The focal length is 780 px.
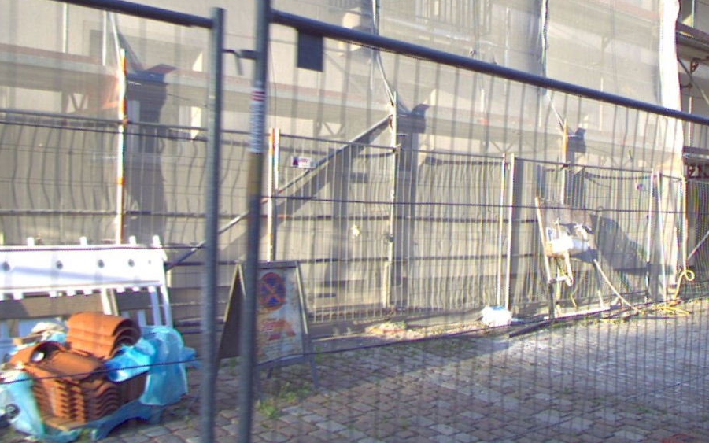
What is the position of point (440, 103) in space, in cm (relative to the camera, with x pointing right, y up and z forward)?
(104, 137, 939)

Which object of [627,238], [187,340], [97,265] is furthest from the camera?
[627,238]

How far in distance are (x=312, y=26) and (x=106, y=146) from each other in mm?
7086

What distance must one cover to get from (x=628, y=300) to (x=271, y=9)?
10122 mm

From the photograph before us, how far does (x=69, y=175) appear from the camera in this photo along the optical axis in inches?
319

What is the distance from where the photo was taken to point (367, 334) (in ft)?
26.3

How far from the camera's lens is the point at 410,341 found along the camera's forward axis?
26.0 ft

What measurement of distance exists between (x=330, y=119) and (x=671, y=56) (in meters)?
6.08

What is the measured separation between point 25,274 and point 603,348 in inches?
221

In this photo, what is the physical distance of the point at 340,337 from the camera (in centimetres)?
774

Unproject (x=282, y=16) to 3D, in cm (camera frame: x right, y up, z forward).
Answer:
(-19, 52, 205)

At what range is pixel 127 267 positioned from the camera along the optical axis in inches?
257

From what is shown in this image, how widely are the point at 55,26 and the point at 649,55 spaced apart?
36.4 ft

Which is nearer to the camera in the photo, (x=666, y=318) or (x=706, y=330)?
(x=706, y=330)

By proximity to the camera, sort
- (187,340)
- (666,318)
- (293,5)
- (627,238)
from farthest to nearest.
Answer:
(627,238) > (666,318) > (187,340) > (293,5)

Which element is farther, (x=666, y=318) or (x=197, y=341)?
(x=666, y=318)

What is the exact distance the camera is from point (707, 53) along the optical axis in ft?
49.5

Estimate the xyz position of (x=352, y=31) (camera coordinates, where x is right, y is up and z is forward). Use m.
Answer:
(0.00, 0.52, 2.22)

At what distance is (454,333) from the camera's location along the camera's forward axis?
8405mm

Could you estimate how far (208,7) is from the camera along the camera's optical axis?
2.13 metres

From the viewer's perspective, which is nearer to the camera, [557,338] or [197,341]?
[197,341]

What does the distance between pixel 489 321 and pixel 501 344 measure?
2.60ft

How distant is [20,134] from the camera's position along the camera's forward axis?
7.85m
